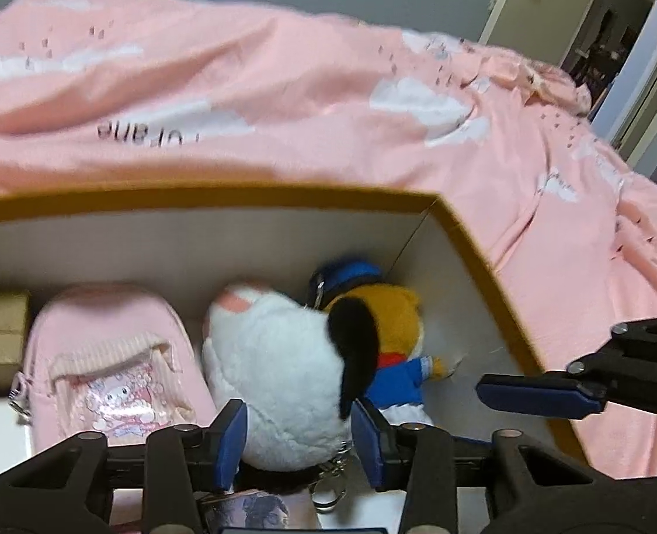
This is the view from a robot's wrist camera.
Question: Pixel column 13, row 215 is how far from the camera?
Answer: Roughly 0.155 metres.

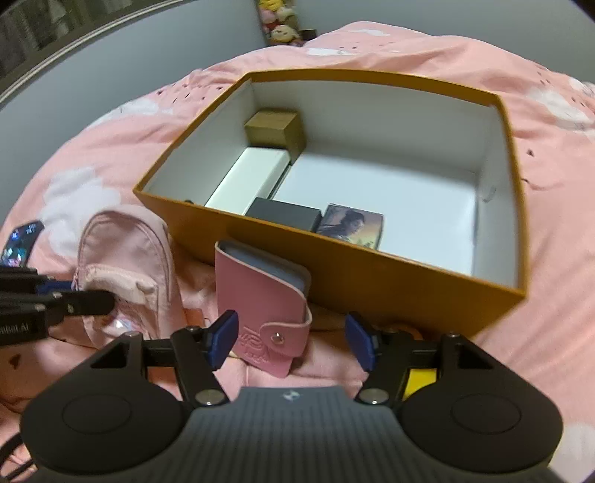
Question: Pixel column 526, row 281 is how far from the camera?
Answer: Roughly 0.106 metres.

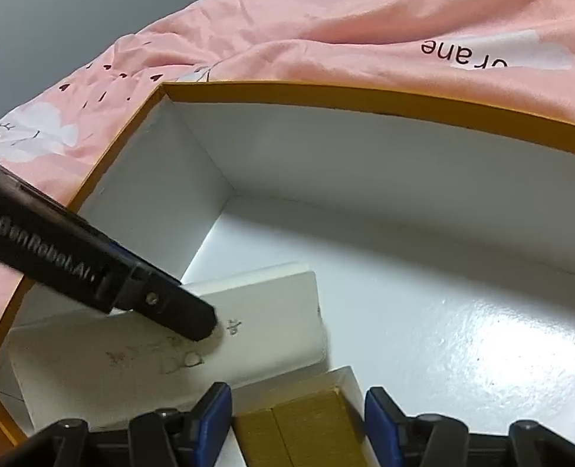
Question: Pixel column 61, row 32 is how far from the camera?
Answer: Roughly 1.170 metres.

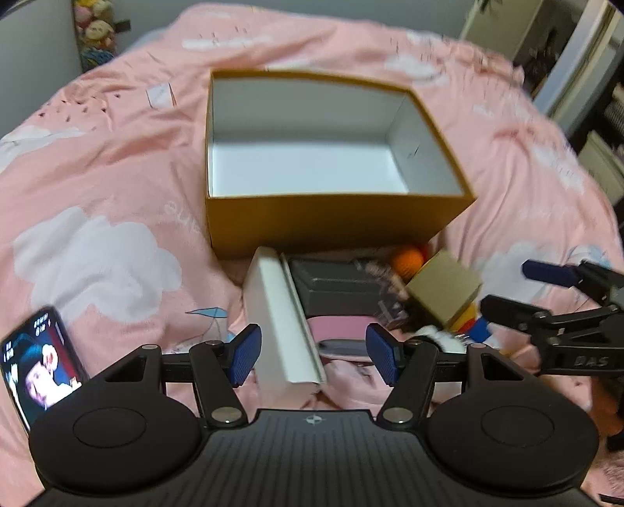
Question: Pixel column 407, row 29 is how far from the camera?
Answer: Roughly 1.500 metres.

